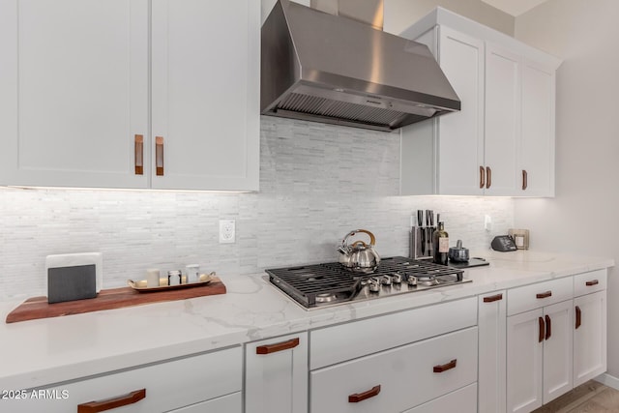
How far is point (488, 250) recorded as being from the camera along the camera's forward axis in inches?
97.7

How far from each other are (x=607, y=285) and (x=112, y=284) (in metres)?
3.11

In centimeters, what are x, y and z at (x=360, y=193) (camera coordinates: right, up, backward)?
(32, 8, -196)

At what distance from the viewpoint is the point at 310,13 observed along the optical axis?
1.40m

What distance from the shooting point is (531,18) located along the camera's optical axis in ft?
8.73

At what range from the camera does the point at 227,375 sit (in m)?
0.94

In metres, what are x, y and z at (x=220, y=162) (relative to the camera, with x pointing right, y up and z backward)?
(-0.37, 0.19, -1.28)

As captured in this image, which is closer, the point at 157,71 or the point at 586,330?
the point at 157,71

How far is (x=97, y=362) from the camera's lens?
0.78m

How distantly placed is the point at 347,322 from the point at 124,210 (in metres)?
1.08

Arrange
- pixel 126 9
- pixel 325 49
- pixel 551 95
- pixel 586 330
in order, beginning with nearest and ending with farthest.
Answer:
pixel 126 9, pixel 325 49, pixel 586 330, pixel 551 95

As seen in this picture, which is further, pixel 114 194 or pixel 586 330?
pixel 586 330

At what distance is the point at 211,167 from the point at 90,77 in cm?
50

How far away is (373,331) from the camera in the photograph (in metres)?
1.19

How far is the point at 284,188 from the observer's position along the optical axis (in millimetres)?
1735

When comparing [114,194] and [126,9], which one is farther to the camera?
[114,194]

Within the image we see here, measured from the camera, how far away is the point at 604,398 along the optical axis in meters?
2.08

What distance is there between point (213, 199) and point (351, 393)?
1062 millimetres

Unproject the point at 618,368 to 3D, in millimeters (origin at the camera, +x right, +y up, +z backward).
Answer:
(2154, -1133, -2145)

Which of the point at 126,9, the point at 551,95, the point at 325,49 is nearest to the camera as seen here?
the point at 126,9

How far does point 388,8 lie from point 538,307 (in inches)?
81.6

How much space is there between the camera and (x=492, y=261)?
6.73ft

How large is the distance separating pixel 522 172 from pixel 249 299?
6.83 ft
